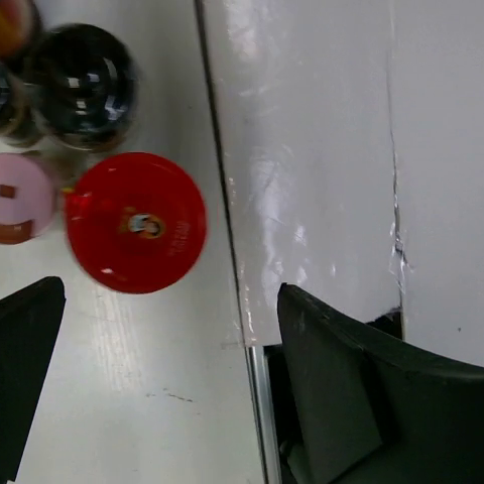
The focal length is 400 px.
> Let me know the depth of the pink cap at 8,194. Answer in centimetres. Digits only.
19.9
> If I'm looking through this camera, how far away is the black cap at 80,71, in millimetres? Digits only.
188
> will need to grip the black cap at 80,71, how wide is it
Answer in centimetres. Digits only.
5.1
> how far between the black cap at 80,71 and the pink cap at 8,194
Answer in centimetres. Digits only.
7.0
